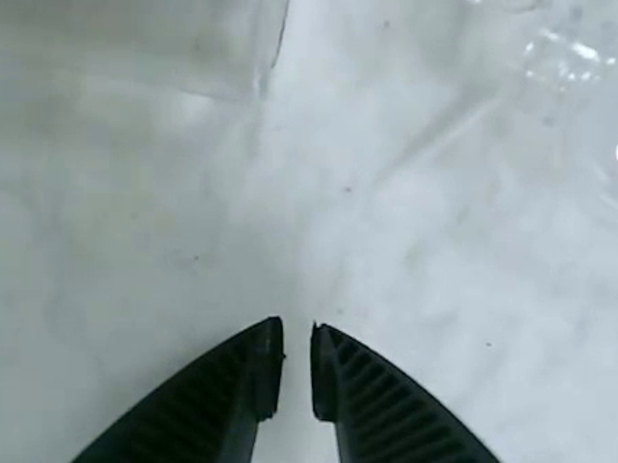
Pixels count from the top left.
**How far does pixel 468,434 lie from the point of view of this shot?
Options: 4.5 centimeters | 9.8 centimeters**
9.8 centimeters

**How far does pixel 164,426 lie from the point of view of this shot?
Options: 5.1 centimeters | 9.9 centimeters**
9.9 centimeters

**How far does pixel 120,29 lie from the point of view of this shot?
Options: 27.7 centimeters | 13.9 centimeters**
13.9 centimeters

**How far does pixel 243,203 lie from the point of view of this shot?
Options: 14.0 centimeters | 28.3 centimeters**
14.0 centimeters

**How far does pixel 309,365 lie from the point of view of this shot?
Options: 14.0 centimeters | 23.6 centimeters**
14.0 centimeters

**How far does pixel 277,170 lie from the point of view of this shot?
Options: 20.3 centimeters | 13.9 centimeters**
13.9 centimeters

